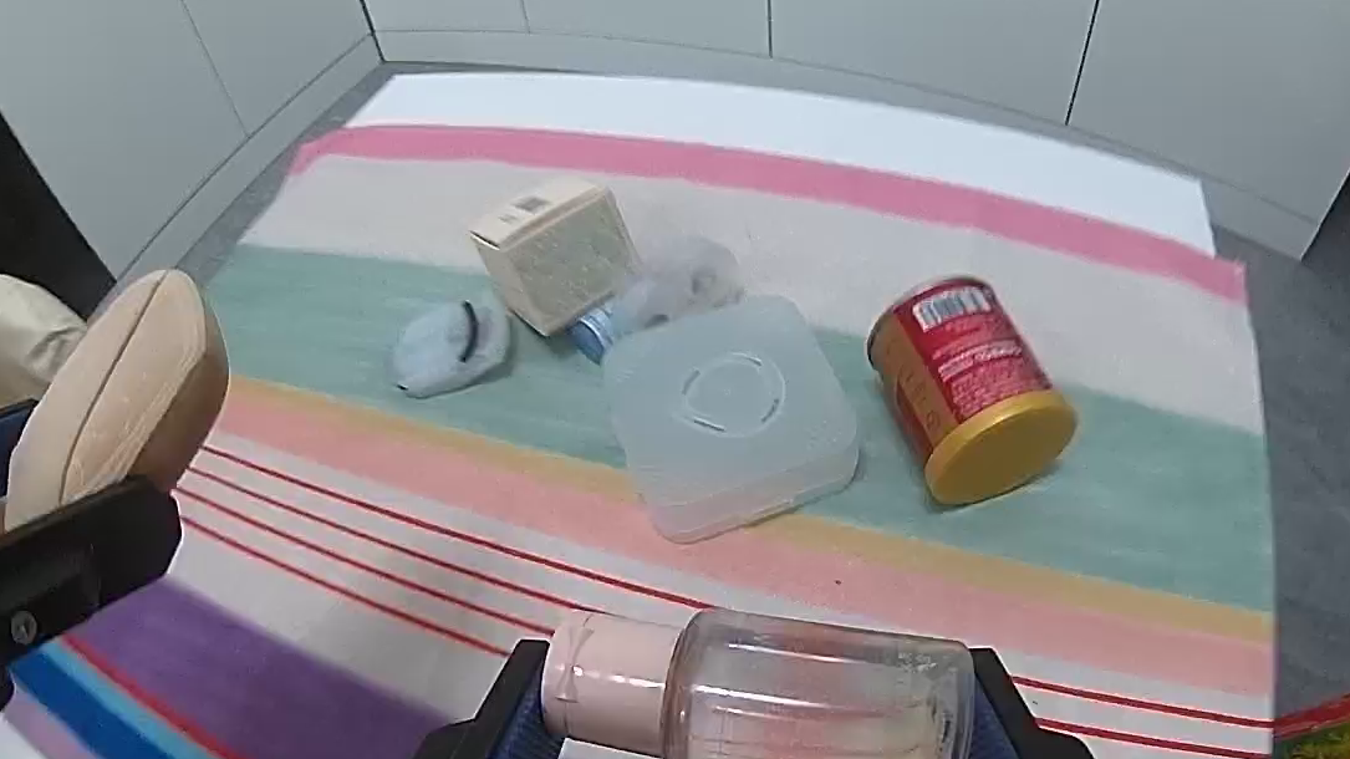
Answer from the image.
Operator: Next: overall length of the red can. Measure in meters.
Robot: 0.08 meters
Operator: Before I do anything, I need to know how wide the red can is. Measure in meters.
Robot: 0.05 meters
Operator: Which is nearest the camera out of the red can and the pink-capped bottle?
Robot: The pink-capped bottle
